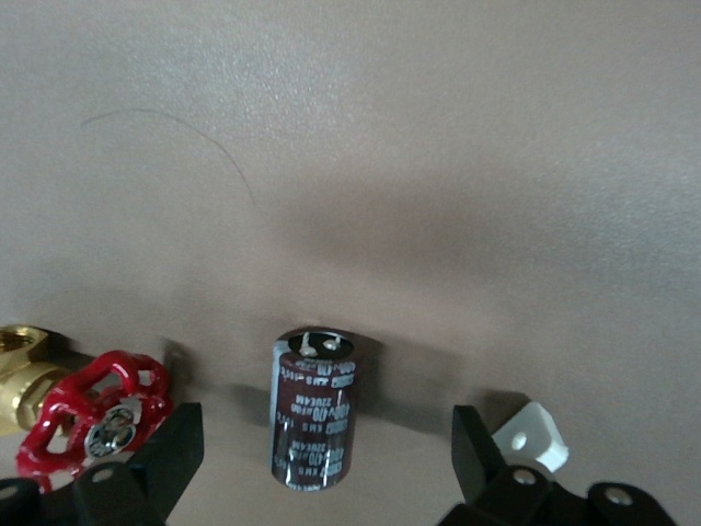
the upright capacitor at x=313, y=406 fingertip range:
0.040 m
